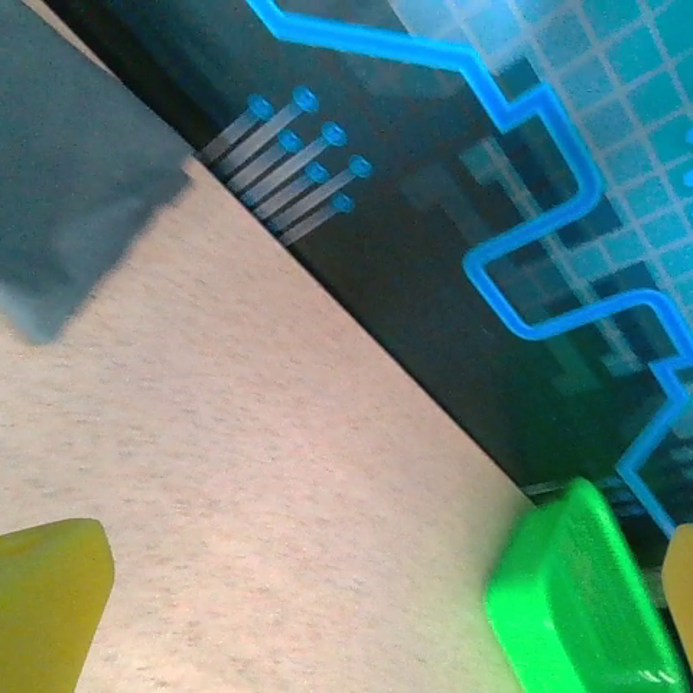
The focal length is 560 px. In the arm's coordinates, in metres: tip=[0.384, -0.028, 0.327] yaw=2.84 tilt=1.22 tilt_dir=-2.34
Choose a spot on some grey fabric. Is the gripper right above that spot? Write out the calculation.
Grey fabric: pixel (46, 166)
Going straight down, the gripper lands: left of the picture
Offset right in the picture ≈ -0.018 m (measured parallel to the ground, though from here the point appears right of the landing spot)
Offset up in the picture ≈ 0.270 m
Picture right, in the arm's axes = (cos(yaw), sin(yaw)) = (cos(2.84), sin(2.84)) = (-0.955, 0.297)
Picture up, in the arm's axes = (-sin(yaw), cos(yaw)) = (-0.297, -0.955)
Move = offset right · picture right + offset up · picture up = -0.018 · (-0.955, 0.297) + 0.270 · (-0.297, -0.955) = (-0.063, -0.263) m
Target = tip + move = (0.384, -0.028) + (-0.063, -0.263) = (0.321, -0.291) m
Distance to move = √((-0.063)² + (-0.263)²) = 0.270 m
Lined up (within 0.02 m)? 0.270 ≥ 0.02, so no
